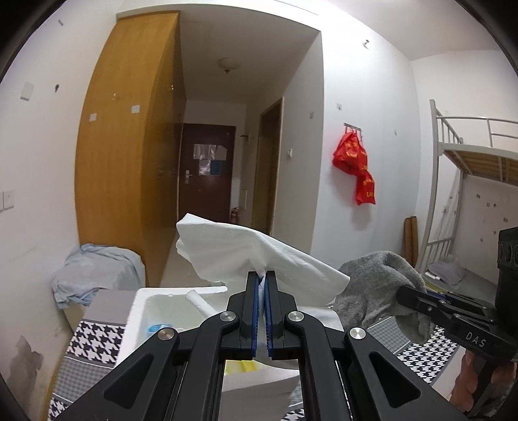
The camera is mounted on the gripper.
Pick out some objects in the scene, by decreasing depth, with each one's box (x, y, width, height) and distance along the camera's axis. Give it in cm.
1. fire extinguisher: [230, 207, 9, 17]; 379.5 cm
2. dark brown door: [179, 124, 56, 99]; 362.2 cm
3. ceiling light: [217, 57, 24, 17]; 189.9 cm
4. red plastic bag: [332, 131, 43, 74]; 129.7 cm
5. white foam box: [116, 286, 183, 135]; 13.3 cm

